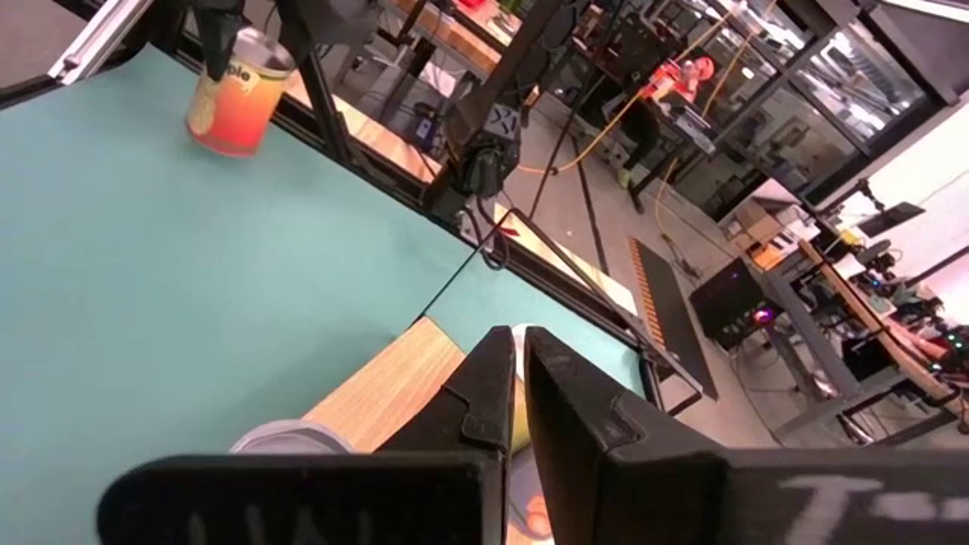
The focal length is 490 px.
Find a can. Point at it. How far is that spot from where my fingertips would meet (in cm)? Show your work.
Where the fingertips would meet: pixel (530, 353), depth ≈ 10.9 cm
Can: pixel (233, 103), depth ≈ 43.1 cm
Ahead = object depth - fingertip depth = 43.1 - 10.9 = 32.2 cm
Right of the fingertips ≈ -23.1 cm
Down from the fingertips ≈ -16.6 cm
Straight-line distance = sqrt(ahead^2 + right^2 + down^2) = sqrt(32.2^2 + (-23.1)^2 + (-16.6)^2) = 43.0 cm
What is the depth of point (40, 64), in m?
0.422
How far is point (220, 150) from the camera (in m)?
0.460
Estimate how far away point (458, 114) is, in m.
0.564
